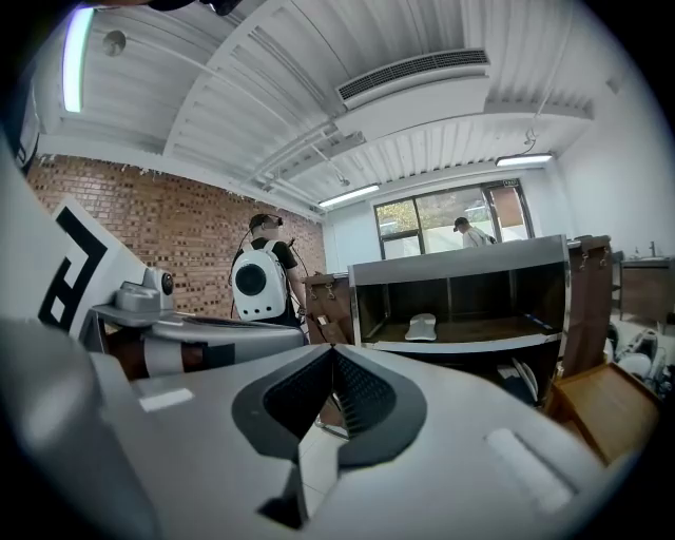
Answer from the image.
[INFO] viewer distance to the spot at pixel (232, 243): 201.0 centimeters
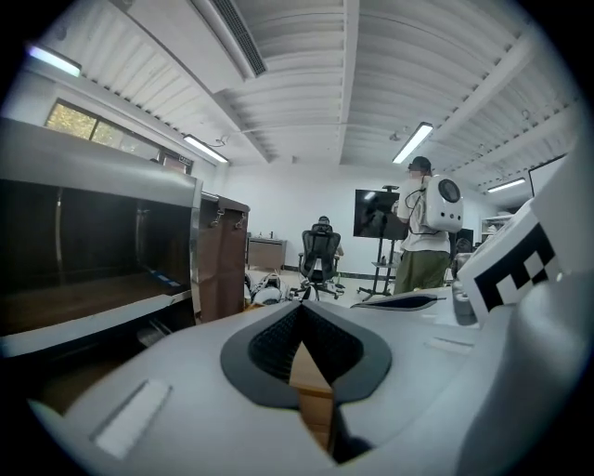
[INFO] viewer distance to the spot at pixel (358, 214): 191.7 centimeters
